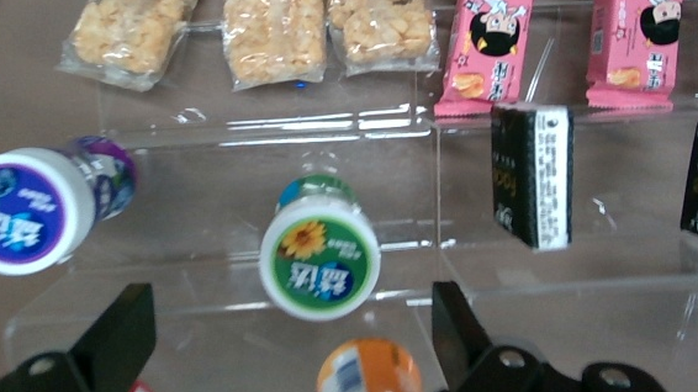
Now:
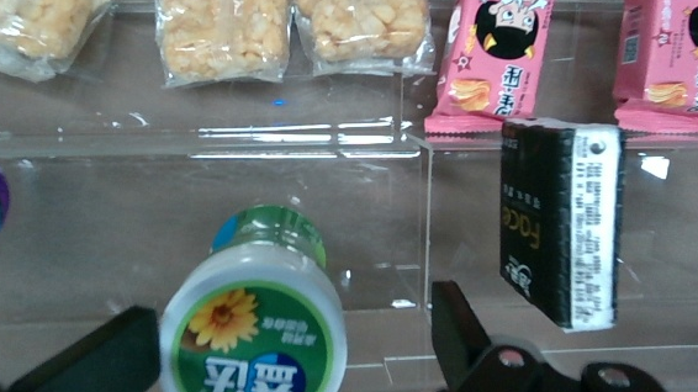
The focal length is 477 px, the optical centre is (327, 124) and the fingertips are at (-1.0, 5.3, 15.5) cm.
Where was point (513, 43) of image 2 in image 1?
[500, 44]
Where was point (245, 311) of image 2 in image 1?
[318, 235]
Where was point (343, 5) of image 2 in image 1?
[367, 20]
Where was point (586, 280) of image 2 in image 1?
[548, 214]
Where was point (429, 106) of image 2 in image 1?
[438, 94]
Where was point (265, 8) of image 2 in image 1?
[308, 25]
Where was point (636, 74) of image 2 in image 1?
[602, 62]
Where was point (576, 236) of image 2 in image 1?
[540, 184]
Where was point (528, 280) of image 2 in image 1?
[510, 218]
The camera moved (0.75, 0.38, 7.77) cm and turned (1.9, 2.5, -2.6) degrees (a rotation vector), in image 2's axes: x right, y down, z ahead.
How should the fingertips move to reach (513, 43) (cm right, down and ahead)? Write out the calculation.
Same point in image 1: (500, 44)
Lens distortion: small
Without the rotation = (500, 44) rotated by (-1.9, -2.5, 2.6) degrees = (479, 69)
Disparity in x = 479 - 513 = -34 px
Pixels from centre = 479 - 327 = 152 px
Depth = (focal length × move right - pixels from centre × move ahead) / disparity = (477 × 0.75 - 152 × 7.77) / (-34) = (357.75 - 1181.04) / (-34) = -823.29 / (-34) = 24.2 cm
Right of the camera = (x - centre x) × depth / focal length = (513 - 327) × 24.2 / 477 = 9.4 cm
Down from the camera = (y - centre y) × depth / focal length = (43 - 124) × 24.2 / 477 = -4.1 cm
Offset = (right, down, depth) - fingertips = (9.4, -4.1, 24.2) - (-1.0, 5.3, 15.5) = (10.4, -9.4, 8.7) cm
Is that point where the fingertips would close? no
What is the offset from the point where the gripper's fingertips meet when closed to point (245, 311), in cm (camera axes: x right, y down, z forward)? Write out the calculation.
Same point in image 1: (318, 235)
Lens distortion: small
Without the rotation = (318, 235) rotated by (-1.9, -2.5, 2.6) degrees = (292, 251)
Disparity in y = 251 - 311 = -60 px
Pixels from centre = 251 - 124 = 127 px
Depth = (focal length × move down - pixels from centre × move ahead) / disparity = (477 × 0.38 - 127 × 7.77) / (-60) = (181.26 - 986.79) / (-60) = -805.53 / (-60) = 13.4 cm
Right of the camera = (x - centre x) × depth / focal length = (245 - 327) × 13.4 / 477 = -2.3 cm
Down from the camera = (y - centre y) × depth / focal length = (311 - 124) × 13.4 / 477 = 5.3 cm
Offset = (right, down, depth) - fingertips = (-2.3, 5.3, 13.4) - (-1.0, 5.3, 15.5) = (-1.3, 0.0, -2.1) cm
Is that point where the fingertips would close? yes
